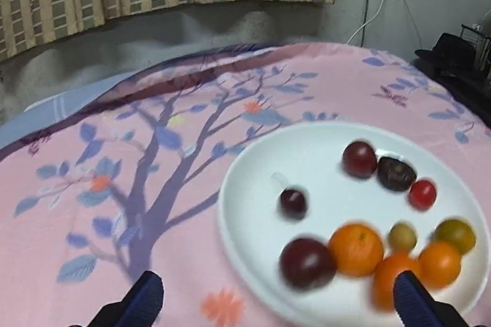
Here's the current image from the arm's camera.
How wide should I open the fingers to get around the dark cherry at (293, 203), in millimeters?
about 25 mm
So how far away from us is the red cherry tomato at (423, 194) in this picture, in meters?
about 0.265 m
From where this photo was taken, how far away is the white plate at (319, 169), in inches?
about 12.1 in
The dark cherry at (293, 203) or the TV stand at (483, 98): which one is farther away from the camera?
the TV stand
